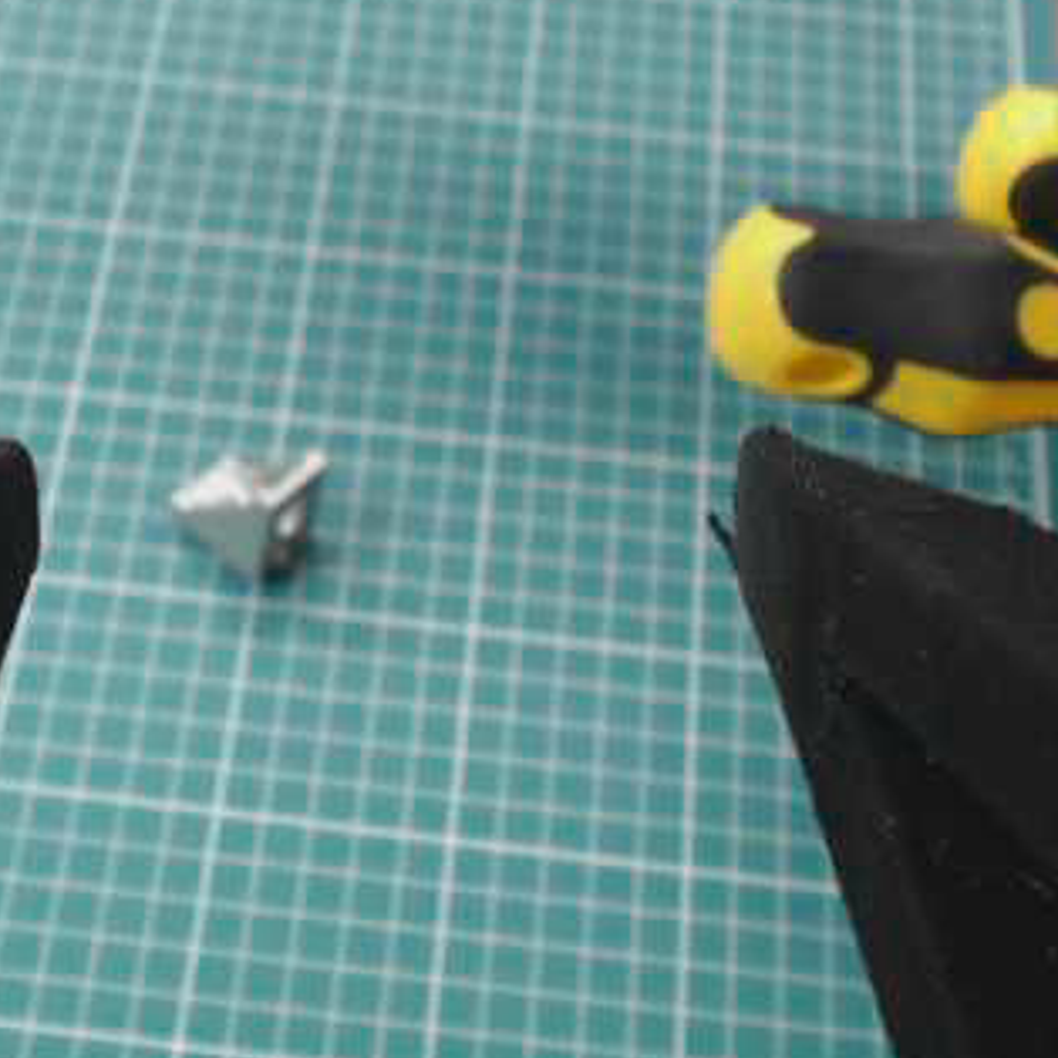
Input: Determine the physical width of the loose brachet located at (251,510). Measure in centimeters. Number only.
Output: 3.0
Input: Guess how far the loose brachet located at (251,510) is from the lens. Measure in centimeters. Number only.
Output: 45.7
